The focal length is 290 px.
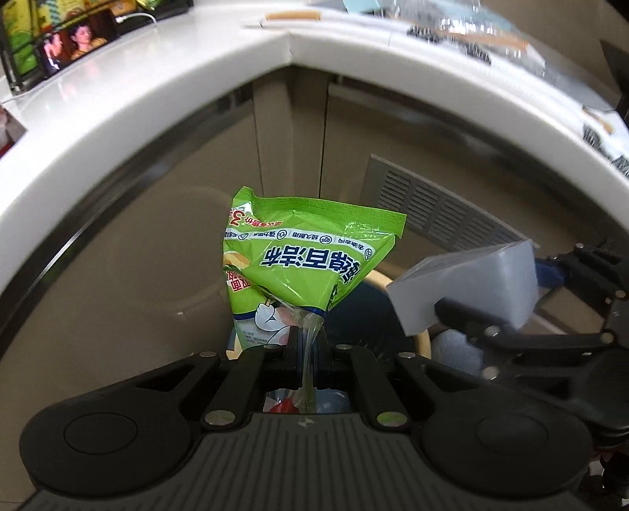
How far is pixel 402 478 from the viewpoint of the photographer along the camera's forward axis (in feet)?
0.134

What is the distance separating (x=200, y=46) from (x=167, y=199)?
16.0cm

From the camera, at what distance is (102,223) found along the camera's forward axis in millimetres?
189

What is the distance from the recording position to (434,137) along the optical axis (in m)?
0.266

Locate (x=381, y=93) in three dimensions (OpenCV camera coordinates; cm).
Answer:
(7.2, -17.1, 25.9)

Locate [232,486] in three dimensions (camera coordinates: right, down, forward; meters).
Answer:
(-0.014, 0.039, 0.039)

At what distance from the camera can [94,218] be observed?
7.04 inches

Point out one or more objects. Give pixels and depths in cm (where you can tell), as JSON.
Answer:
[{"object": "round bin", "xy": [423, 342]}, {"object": "crinkly green plastic wrapper", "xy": [302, 267], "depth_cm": 14.9}]

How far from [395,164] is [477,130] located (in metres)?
0.113

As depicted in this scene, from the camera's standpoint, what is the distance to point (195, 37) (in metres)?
0.252

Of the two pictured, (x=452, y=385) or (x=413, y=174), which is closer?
(x=452, y=385)

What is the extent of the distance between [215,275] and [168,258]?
0.106 meters

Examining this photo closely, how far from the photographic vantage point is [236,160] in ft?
1.010

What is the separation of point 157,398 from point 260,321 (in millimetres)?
91

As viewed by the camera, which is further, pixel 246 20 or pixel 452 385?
pixel 246 20

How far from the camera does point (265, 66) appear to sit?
0.247 metres

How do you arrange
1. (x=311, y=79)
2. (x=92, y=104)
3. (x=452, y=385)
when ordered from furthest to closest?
1. (x=311, y=79)
2. (x=92, y=104)
3. (x=452, y=385)

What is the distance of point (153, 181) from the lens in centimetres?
21.9
